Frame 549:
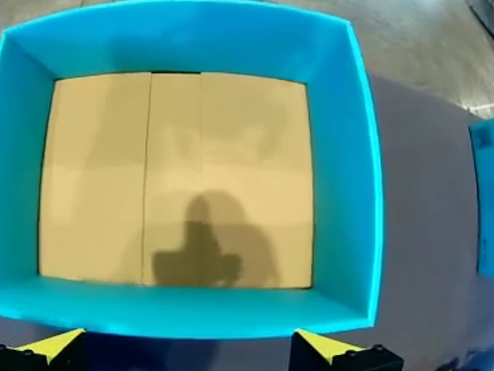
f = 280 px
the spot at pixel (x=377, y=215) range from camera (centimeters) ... 22.5
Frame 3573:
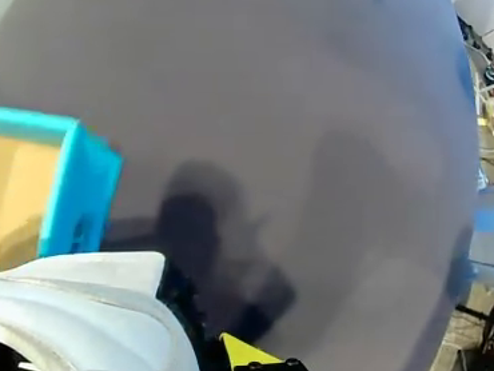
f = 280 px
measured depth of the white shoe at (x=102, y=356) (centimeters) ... 5.2
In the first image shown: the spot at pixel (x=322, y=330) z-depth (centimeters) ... 20.1
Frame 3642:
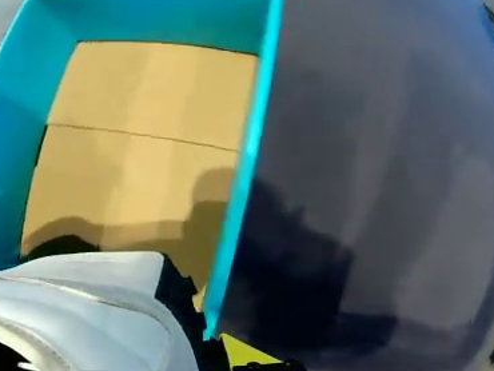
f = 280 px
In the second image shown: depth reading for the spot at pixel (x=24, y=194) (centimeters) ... 28.8
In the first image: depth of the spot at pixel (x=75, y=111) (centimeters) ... 31.8
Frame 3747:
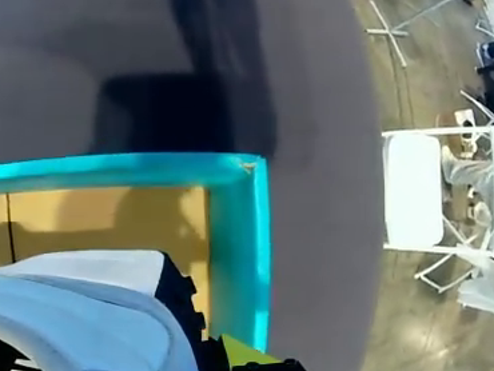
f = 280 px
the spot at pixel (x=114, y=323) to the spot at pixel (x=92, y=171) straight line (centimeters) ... 9.1
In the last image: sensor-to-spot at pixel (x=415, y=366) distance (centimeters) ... 145.0
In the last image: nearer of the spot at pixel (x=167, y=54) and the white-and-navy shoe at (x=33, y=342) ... white-and-navy shoe at (x=33, y=342)
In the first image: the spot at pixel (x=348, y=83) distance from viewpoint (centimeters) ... 26.5
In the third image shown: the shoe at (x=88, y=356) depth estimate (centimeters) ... 4.9
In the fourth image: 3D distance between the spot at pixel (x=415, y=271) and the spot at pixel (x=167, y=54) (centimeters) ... 168.3
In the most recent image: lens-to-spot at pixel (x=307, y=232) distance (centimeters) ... 31.5
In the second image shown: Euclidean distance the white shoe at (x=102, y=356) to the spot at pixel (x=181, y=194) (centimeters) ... 28.9
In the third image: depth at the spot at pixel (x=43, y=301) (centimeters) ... 6.0
